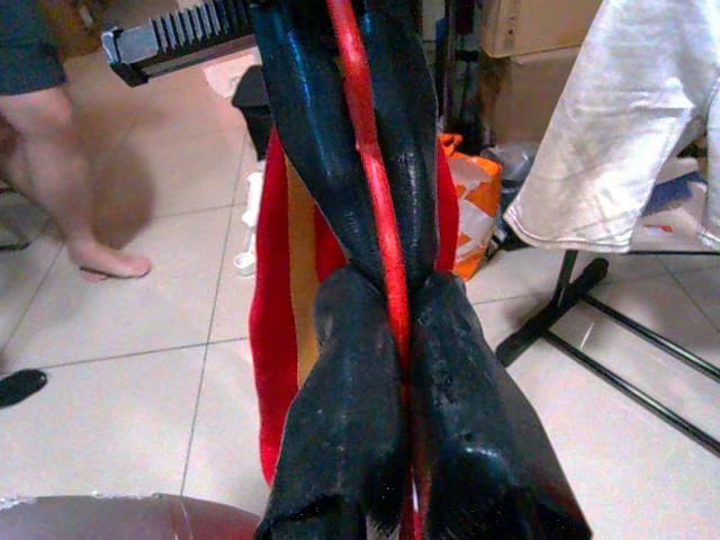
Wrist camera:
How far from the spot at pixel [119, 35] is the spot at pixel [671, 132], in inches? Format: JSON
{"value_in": 24.4}
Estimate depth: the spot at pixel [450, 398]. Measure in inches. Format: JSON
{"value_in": 2.4}
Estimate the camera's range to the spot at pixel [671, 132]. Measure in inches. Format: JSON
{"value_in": 21.3}
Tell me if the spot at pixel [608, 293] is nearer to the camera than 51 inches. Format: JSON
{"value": true}
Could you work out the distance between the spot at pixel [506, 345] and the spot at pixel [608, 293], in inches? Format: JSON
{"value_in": 11.1}
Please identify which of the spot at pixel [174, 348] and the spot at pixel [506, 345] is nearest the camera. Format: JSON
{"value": "spot at pixel [506, 345]"}
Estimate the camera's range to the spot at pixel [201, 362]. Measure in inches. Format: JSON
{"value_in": 39.5}
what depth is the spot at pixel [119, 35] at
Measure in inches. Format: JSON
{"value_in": 5.0}
